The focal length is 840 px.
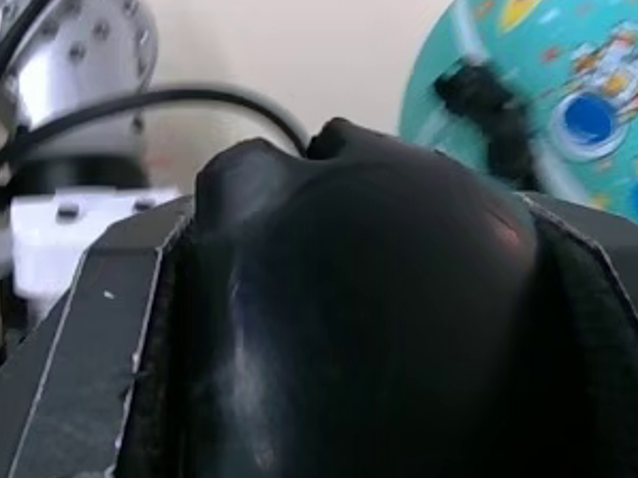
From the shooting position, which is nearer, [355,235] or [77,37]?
[355,235]

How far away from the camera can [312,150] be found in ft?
0.27

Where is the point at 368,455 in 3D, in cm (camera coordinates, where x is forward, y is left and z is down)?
(6.9, -0.4, 1.7)

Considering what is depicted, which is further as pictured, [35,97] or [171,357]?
[35,97]

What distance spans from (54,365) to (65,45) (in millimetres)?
226

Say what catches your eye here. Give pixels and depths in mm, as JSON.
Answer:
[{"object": "rounded handle", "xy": [351, 370], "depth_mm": 70}]

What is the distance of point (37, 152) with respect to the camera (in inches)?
10.29

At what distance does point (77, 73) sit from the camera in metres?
0.27

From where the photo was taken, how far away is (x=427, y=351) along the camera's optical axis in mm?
72

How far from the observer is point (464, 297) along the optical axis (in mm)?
74

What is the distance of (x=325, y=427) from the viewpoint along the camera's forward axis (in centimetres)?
6.9

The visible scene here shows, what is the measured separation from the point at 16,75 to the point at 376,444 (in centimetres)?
23.2

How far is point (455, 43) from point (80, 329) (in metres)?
0.24

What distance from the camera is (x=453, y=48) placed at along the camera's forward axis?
28.0cm

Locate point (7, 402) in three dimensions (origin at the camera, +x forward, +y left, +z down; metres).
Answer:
(0.062, 0.023, 0.012)

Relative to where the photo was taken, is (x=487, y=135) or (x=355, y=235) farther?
(x=487, y=135)

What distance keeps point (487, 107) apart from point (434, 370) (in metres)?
0.18

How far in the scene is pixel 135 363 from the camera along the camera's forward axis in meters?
0.06
